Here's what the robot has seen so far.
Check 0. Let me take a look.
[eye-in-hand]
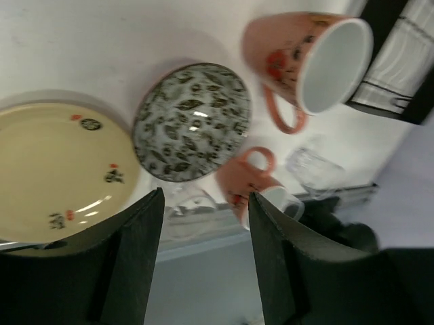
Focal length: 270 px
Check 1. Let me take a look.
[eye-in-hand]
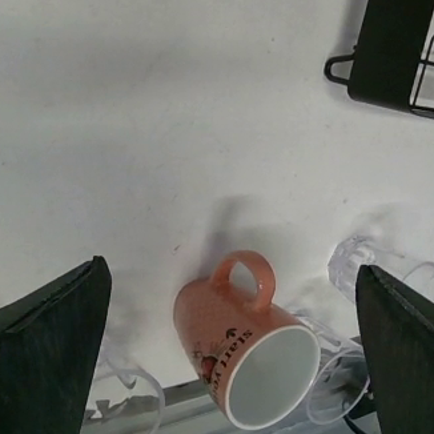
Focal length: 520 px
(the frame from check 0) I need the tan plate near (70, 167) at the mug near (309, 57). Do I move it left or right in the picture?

Right

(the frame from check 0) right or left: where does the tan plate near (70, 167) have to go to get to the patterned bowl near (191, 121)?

Right

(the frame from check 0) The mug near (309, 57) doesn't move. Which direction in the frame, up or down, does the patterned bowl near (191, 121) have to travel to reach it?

Up

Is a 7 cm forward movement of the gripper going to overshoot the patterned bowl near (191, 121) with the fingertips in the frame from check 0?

No

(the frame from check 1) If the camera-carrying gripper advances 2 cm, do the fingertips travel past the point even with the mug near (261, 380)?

No

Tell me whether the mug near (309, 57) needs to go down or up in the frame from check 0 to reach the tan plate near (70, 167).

Down

